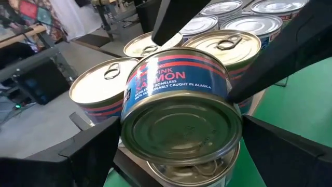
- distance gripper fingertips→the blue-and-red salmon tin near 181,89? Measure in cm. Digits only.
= 3.4
